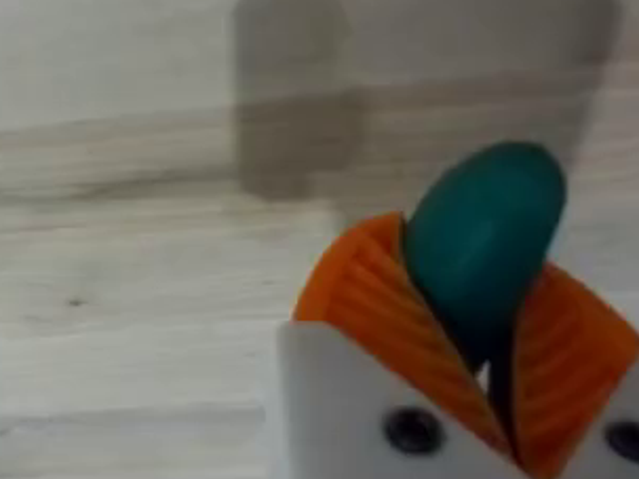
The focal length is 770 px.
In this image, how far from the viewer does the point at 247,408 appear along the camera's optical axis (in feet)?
0.996

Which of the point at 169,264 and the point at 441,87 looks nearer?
the point at 441,87

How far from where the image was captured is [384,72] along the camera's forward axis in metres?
0.242

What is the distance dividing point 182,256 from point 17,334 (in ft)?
0.241

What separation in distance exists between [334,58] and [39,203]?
11.1cm

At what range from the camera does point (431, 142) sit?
25.4cm

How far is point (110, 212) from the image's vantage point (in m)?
0.261

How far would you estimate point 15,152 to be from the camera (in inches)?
9.75

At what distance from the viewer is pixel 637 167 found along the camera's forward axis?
0.262 meters

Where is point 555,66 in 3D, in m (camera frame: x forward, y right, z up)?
(0.244, 0.071, 0.052)

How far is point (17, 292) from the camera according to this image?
274 mm

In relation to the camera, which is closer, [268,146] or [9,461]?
[268,146]

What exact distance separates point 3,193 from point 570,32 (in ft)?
0.618

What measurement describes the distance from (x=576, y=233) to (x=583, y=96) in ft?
0.161

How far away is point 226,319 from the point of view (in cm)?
28.4

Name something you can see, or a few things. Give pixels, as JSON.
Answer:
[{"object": "vegetable", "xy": [486, 247]}]

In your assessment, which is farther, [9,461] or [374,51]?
[9,461]

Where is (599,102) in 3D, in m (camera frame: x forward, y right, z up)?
(0.251, 0.087, 0.042)
